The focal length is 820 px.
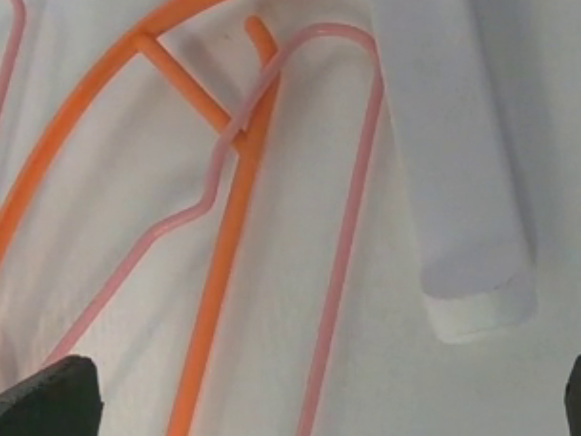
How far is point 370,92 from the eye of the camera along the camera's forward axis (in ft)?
0.894

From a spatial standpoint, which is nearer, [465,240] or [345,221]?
[465,240]

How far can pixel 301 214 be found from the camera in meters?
0.270

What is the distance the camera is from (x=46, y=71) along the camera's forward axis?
1.058 feet

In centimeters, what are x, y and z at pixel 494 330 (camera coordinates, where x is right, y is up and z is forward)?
(6.1, -3.4, 24.0)

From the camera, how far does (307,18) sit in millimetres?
288

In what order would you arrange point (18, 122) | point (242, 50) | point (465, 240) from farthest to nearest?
point (18, 122) > point (242, 50) > point (465, 240)

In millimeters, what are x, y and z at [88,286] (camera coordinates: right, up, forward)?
(-70, -24, 291)

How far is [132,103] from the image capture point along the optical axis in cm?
30.4

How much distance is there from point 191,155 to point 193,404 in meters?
0.086

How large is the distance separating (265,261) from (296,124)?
0.047 m

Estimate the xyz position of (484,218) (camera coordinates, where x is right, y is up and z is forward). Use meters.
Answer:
(0.054, 0.000, 0.226)

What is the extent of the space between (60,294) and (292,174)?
0.308 ft

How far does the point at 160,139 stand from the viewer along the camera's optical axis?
296mm

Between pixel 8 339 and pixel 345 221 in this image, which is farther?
pixel 8 339

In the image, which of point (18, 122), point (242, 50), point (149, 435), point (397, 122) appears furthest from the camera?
point (18, 122)

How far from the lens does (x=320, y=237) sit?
0.265m

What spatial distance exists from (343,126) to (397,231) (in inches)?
1.60

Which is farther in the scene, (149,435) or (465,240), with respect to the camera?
(149,435)

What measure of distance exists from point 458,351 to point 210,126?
4.43 inches

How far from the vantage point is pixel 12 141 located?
0.320m

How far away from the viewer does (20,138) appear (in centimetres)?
31.9

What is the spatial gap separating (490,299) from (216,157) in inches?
4.19
